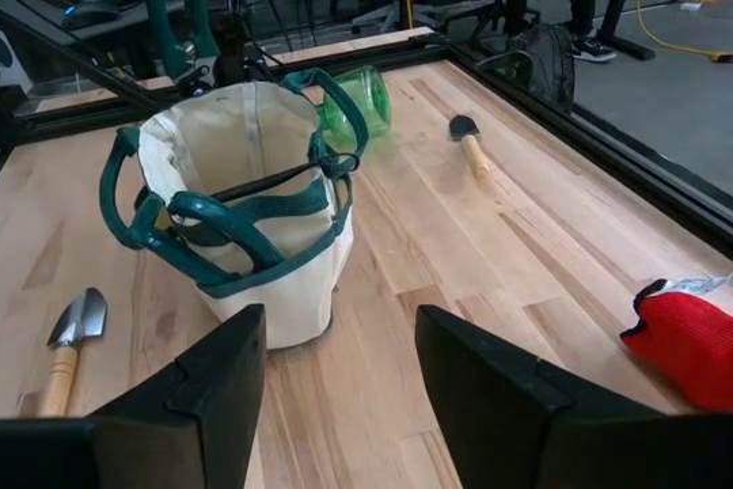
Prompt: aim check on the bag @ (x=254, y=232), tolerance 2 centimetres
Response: No

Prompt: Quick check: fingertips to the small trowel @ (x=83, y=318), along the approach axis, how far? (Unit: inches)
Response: Looks like 9.8 inches.

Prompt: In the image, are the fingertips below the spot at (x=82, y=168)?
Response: Yes.

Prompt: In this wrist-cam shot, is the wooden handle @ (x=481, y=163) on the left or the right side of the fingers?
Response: I'd say right.

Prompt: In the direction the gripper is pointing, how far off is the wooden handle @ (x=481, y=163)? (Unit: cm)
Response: 39.7 centimetres ahead.

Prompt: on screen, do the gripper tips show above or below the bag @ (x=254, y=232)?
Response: The gripper tips appear below the bag @ (x=254, y=232) in the image.

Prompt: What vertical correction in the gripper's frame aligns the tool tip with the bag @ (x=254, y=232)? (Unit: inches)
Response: The gripper should go 1.0 inches down.

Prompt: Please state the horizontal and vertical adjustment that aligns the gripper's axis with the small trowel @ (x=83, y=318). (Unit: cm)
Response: Go 21.2 centimetres left and 14.4 centimetres down.

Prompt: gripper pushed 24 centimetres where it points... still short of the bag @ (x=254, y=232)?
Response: No

